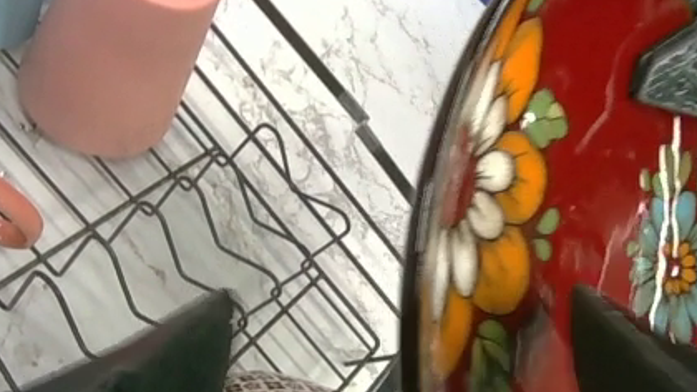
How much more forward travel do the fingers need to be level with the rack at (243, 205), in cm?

21.3 centimeters

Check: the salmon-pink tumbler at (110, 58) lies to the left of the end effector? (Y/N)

Y

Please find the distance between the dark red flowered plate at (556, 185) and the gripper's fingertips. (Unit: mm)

46 millimeters

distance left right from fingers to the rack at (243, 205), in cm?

left: 11.0 centimeters

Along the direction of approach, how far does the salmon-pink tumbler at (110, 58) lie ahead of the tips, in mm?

177 millimeters

